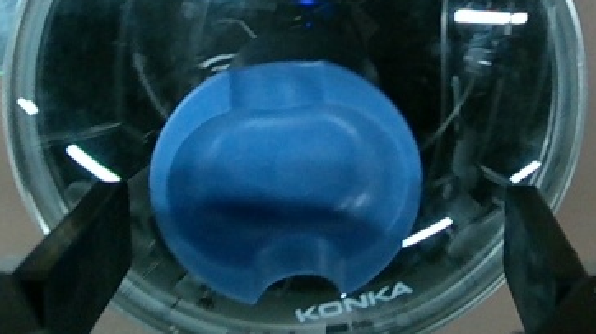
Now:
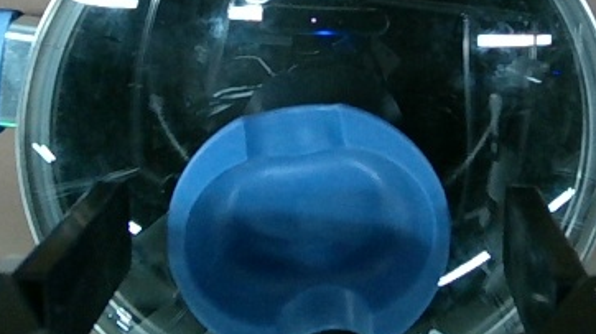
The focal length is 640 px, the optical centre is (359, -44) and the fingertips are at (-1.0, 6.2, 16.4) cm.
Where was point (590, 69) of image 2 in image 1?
[562, 46]
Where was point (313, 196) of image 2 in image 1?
[292, 147]
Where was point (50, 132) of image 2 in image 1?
[35, 81]
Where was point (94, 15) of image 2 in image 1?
out of view
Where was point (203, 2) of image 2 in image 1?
out of view
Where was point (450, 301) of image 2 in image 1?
[417, 258]
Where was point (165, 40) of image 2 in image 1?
out of view
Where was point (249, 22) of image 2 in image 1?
out of view
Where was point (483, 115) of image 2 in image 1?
[457, 84]
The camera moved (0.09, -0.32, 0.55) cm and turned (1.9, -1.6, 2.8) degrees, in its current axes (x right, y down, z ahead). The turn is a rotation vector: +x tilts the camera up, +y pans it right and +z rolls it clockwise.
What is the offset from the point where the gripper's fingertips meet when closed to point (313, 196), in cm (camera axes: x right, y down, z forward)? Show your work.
In image 1: (292, 147)
Lens distortion: small
Corrected for the turn = (292, 147) rotated by (-1.9, 1.6, -2.8) degrees = (319, 173)
Parallax in y = 173 - 196 = -23 px
Pixels from centre = 173 - (-44) = 217 px
Depth = (focal length × move down - pixels from centre × move ahead) / parallax = (640 × (-0.32) - 217 × 0.55) / (-23) = (-204.8 - 119.35) / (-23) = -324.15 / (-23) = 14.1 cm
Right of the camera = (x - centre x) × depth / focal length = (313 - 359) × 14.1 / 640 = -1.0 cm
Down from the camera = (y - centre y) × depth / focal length = (196 - (-44)) × 14.1 / 640 = 5.3 cm
From the fingertips = (right, down, depth) - fingertips = (-1.0, 5.3, 14.1) - (-1.0, 6.2, 16.4) = (0.0, -0.9, -2.3) cm
Would closing now pinch that exact spot? maybe
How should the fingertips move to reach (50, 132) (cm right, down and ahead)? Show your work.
In image 1: (35, 81)
Lens distortion: small
Corrected for the turn = (35, 81) rotated by (-1.9, 1.6, -2.8) degrees = (62, 117)
Parallax in y = 117 - 132 = -15 px
Pixels from centre = 117 - (-44) = 161 px
Depth = (focal length × move down - pixels from centre × move ahead) / parallax = (640 × (-0.32) - 161 × 0.55) / (-15) = (-204.8 - 88.55) / (-15) = -293.35 / (-15) = 19.6 cm
Right of the camera = (x - centre x) × depth / focal length = (50 - 359) × 19.6 / 640 = -9.5 cm
Down from the camera = (y - centre y) × depth / focal length = (132 - (-44)) × 19.6 / 640 = 5.4 cm
From the fingertips = (right, down, depth) - fingertips = (-9.5, 5.4, 19.6) - (-1.0, 6.2, 16.4) = (-8.5, -0.8, 3.2) cm
Would closing now pinch that exact spot? no
